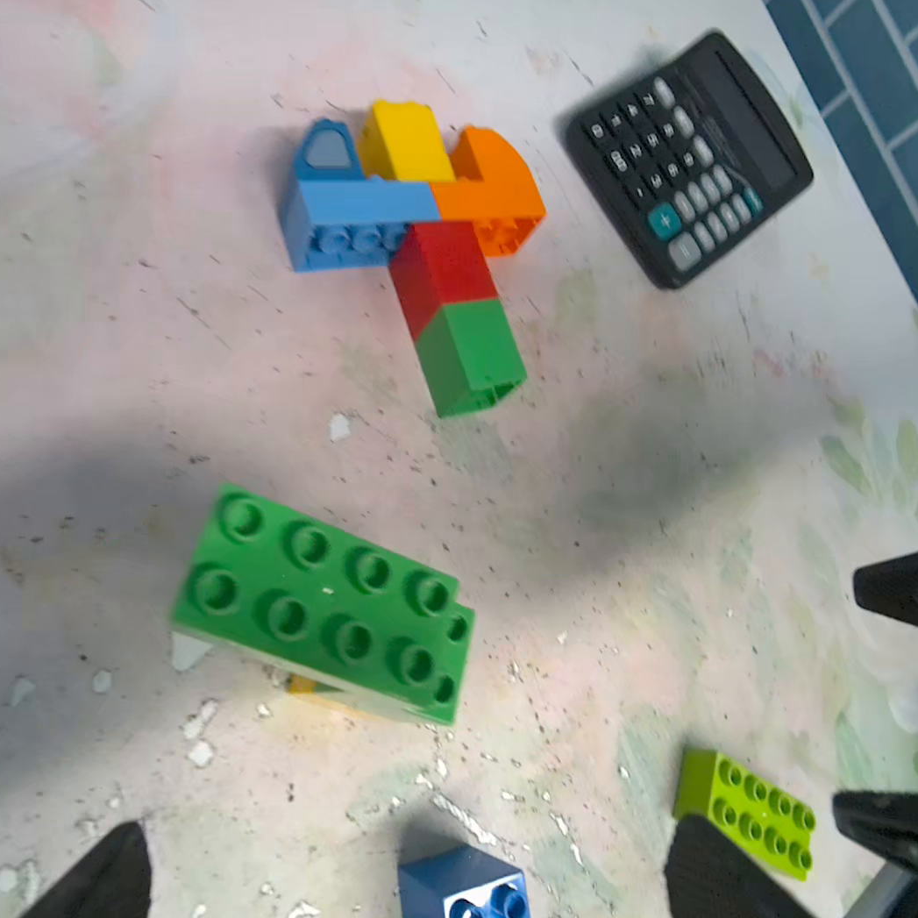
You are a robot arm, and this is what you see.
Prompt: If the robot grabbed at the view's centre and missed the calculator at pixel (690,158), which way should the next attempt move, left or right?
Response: right

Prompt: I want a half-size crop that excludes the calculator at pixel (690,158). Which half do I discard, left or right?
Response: right

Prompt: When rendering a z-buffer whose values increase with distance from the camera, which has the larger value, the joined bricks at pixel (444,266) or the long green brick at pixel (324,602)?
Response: the joined bricks

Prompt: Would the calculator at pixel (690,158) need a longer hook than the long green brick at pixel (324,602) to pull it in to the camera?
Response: yes

